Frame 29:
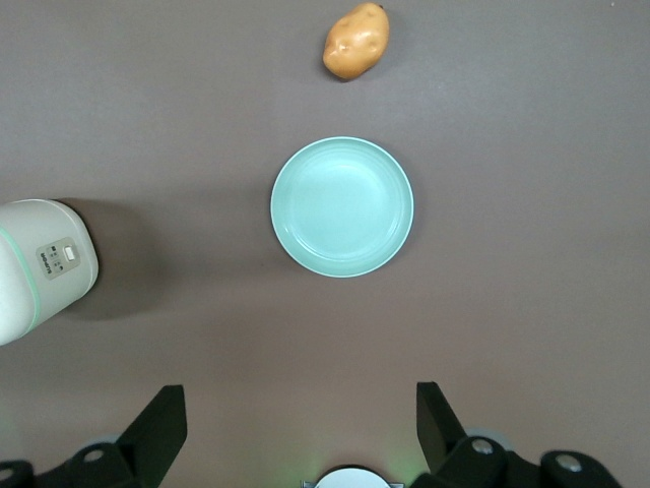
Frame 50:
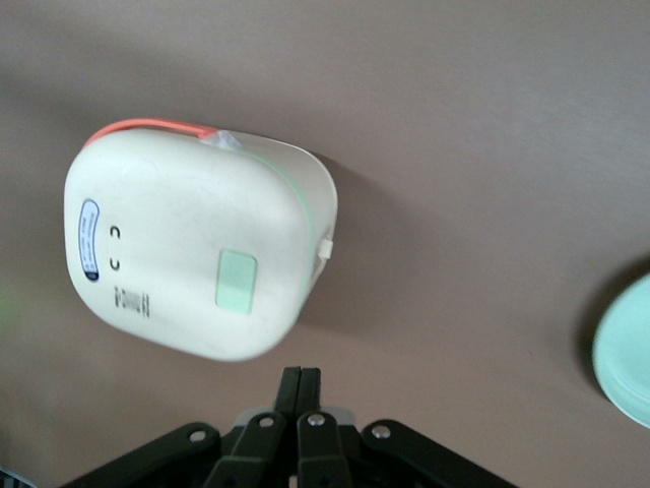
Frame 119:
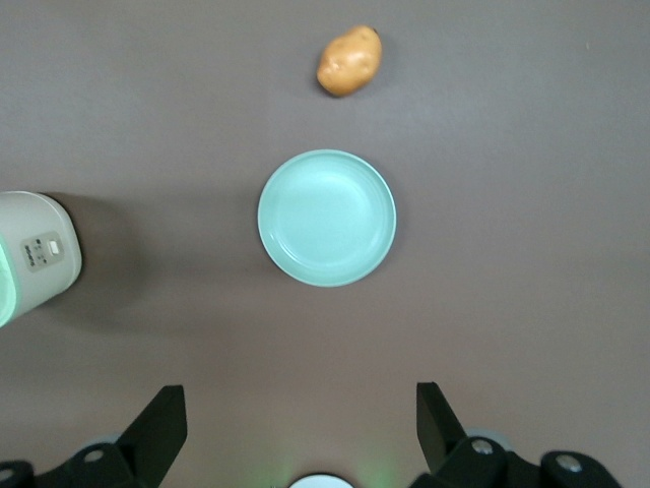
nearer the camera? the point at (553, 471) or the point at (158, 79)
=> The point at (553, 471)
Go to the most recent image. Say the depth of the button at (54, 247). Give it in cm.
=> Approx. 53.4 cm
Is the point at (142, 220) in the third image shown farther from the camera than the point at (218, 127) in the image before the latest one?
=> Yes
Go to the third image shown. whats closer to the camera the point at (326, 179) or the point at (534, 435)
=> The point at (326, 179)
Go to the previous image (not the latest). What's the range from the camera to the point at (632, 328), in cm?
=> Approx. 38.6 cm
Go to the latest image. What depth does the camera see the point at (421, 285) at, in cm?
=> Approx. 60.9 cm
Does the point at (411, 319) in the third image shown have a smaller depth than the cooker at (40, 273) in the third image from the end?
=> No
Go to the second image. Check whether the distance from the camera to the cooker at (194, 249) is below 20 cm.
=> No
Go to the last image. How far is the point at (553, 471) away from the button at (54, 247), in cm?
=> Approx. 62.1 cm
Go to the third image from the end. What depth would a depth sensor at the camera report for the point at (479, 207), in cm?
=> Approx. 55.9 cm
